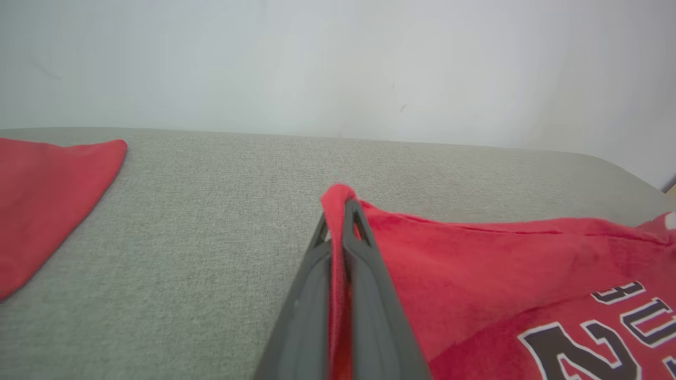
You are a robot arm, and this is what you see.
i need the depth for pixel (115,366)
Answer: 10.2 cm
is pixel (222,233) nearer to camera compared to pixel (238,97)
(yes/no)
Answer: Yes
What's the distance from my viewpoint to pixel (162,75)?
Answer: 37.4 cm
Check whether the distance from the camera to pixel (475,362) is below 5.6 cm. (yes/no)
Answer: No
Depth of pixel (506,65) from the viewer?
Answer: 48.7 cm
